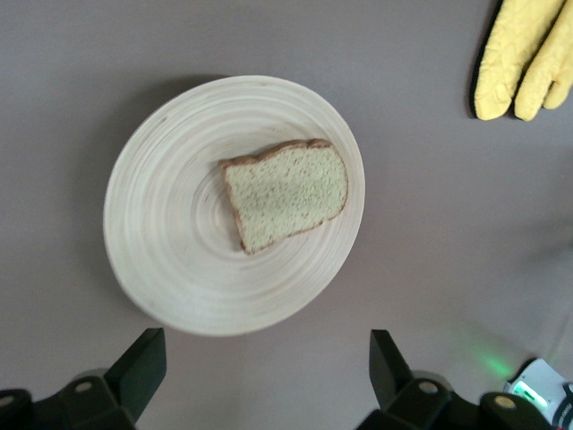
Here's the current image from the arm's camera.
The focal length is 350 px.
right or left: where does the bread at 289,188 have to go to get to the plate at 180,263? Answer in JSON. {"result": "left"}
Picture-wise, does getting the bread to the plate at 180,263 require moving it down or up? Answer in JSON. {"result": "down"}
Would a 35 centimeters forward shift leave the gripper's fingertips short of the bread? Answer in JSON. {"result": false}
